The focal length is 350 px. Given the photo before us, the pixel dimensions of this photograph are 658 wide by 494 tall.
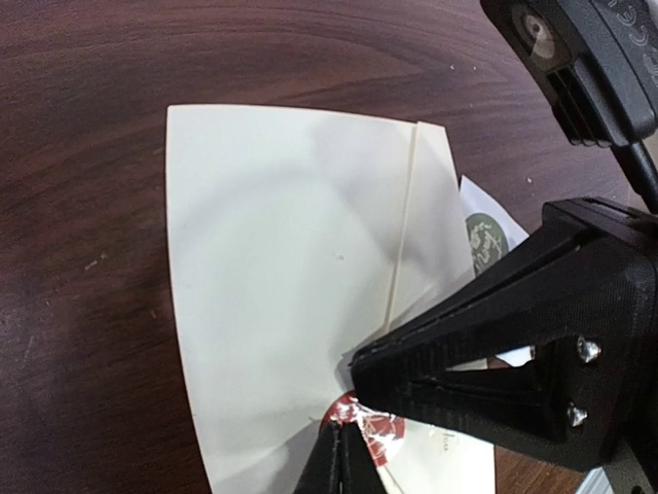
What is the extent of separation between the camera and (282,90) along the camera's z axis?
0.11 metres

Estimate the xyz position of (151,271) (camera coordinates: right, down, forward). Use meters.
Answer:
(-0.051, 0.004, 0.085)

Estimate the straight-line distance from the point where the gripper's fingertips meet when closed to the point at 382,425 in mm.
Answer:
18

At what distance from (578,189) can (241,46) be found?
0.23 metres

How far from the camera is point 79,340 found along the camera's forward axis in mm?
73

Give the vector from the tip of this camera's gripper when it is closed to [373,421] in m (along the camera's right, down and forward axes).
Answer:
(0.011, 0.000, 0.010)

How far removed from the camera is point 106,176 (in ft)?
0.27

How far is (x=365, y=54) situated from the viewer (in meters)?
0.14

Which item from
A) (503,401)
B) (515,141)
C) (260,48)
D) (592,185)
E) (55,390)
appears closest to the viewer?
(55,390)

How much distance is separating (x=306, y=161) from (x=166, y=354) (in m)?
0.07

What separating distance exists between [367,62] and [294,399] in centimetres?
13.4

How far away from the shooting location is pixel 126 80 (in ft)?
0.29

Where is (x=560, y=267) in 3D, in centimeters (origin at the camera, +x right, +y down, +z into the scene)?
(5.3, 0.2, 7.1)

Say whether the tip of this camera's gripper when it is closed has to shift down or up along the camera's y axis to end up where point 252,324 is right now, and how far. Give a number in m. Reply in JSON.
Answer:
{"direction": "up", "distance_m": 0.034}

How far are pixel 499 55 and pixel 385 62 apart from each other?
115 millimetres

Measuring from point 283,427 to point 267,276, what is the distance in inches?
1.76

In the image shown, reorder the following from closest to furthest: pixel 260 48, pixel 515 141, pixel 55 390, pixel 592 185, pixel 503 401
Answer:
pixel 55 390 → pixel 503 401 → pixel 260 48 → pixel 515 141 → pixel 592 185

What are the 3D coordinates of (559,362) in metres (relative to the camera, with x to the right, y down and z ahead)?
(0.061, 0.029, 0.078)

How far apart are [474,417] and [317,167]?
3.61 inches

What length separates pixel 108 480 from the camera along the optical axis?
0.221 feet

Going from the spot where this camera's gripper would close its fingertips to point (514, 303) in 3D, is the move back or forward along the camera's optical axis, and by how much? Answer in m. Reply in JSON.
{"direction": "back", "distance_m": 0.021}

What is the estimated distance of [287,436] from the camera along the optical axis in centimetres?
9.2

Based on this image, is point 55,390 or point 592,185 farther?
point 592,185

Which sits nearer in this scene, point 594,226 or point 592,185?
point 594,226

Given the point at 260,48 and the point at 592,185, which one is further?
the point at 592,185

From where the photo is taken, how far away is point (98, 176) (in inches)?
3.22

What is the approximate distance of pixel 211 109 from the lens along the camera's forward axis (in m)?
0.10
